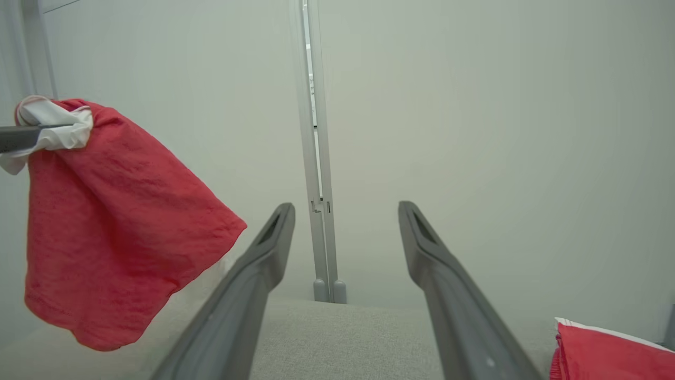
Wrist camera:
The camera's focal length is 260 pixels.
(1) How far is the garment at pixel (105,211) away from point (104,125)? Spell it out.
Solution: nine centimetres
(2) Determine whether the garment at pixel (105,211) is located at a distance greater than 51 centimetres from the camera. Yes or no?
Solution: no
(3) Between point (104,125) and point (454,100), which is further from where the shot was taken?
Solution: point (454,100)
(4) At what distance from the camera does point (530,48) appear? Spell it out.
Solution: sixty-one centimetres
(5) Tell me how far into the scene point (516,143) sits, measured from the camera. Spell it out.
Solution: sixty-five centimetres
